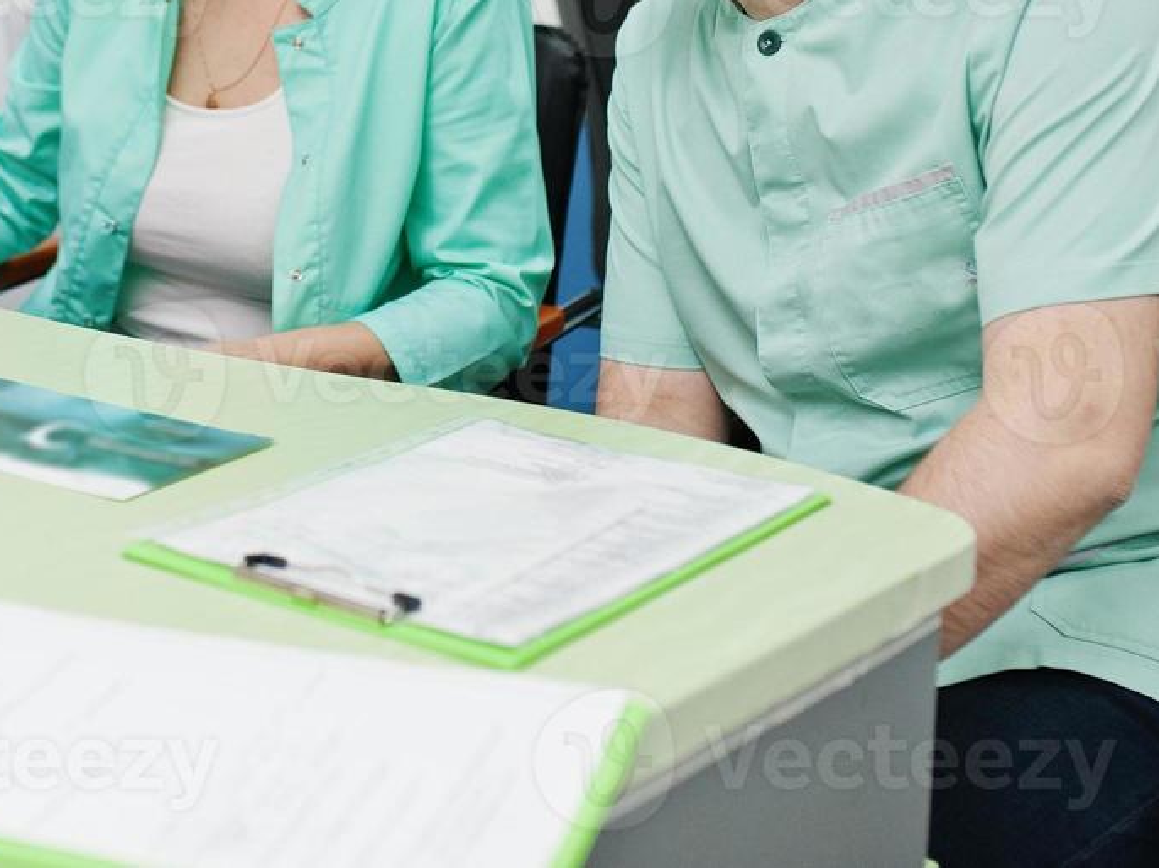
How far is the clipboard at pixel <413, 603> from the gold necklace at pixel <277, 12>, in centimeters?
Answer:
98.2 cm
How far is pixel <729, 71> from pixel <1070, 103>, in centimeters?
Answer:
25.1 cm
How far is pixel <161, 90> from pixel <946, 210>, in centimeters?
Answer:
69.5 cm
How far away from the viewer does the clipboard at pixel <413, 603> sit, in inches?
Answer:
59.8 in
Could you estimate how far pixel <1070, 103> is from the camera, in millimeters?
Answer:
1915 mm
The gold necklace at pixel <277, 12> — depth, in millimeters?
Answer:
2454 mm
